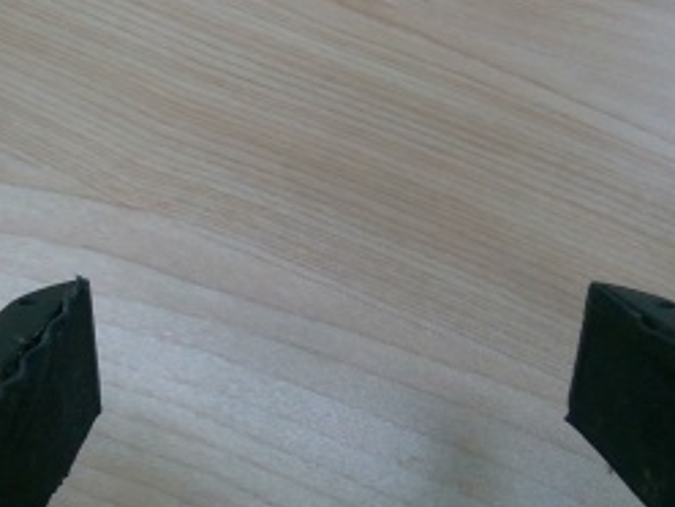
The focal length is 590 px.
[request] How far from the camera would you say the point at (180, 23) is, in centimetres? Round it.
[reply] It's about 17 centimetres away.
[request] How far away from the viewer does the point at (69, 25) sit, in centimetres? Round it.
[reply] Close to 17 centimetres.
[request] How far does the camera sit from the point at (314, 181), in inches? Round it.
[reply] It's roughly 6 inches from the lens.
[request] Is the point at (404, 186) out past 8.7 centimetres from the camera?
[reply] yep
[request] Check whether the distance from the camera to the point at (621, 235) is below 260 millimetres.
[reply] yep
